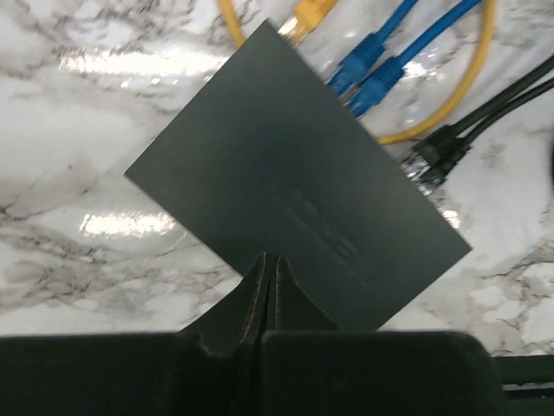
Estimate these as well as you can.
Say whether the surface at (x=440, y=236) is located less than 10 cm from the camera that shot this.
No
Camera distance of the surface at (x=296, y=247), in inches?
7.9 in
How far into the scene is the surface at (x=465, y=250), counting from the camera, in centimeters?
20.5 cm
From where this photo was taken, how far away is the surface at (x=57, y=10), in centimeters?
19.0 cm
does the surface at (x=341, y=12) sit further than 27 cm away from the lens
No
